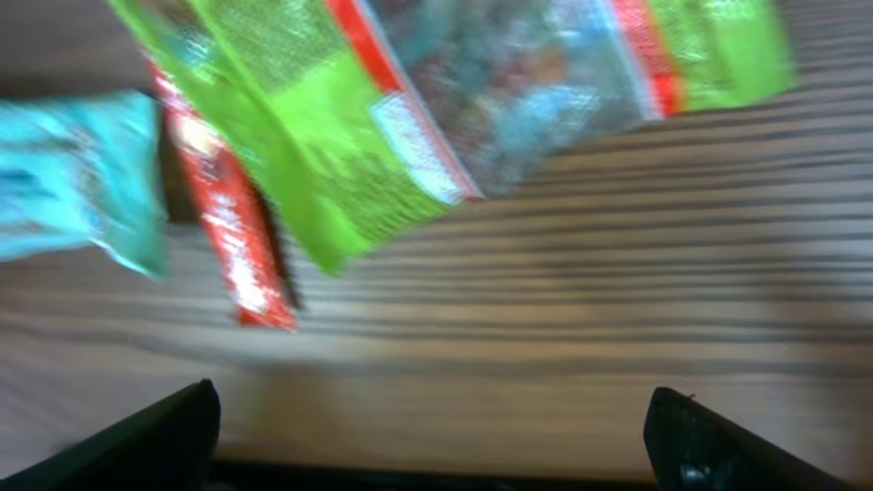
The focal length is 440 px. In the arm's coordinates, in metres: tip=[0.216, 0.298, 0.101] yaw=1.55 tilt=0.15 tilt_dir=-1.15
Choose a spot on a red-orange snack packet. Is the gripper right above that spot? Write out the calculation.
Red-orange snack packet: pixel (223, 190)
Going straight down, the gripper lands at: (468, 202)
Gap right in the image ≈ -0.108 m
Gap up in the image ≈ 0.004 m
Image right, in the arm's axes = (cos(yaw), sin(yaw)) = (cos(1.55), sin(1.55)) = (0.021, 1.000)
Image up, in the arm's axes = (-sin(yaw), cos(yaw)) = (-1.000, 0.021)
Move = gap right × image right + gap up × image up = -0.108 × (0.021, 1.000) + 0.004 × (-1.000, 0.021) = (-0.006, -0.108) m
Target = tip + move = (0.216, 0.298) + (-0.006, -0.108) = (0.210, 0.190) m
Length of the move = √((-0.006)² + (-0.108)²) = 0.108 m
Lined up (within 0.02 m)? 0.108 ≥ 0.02, so no
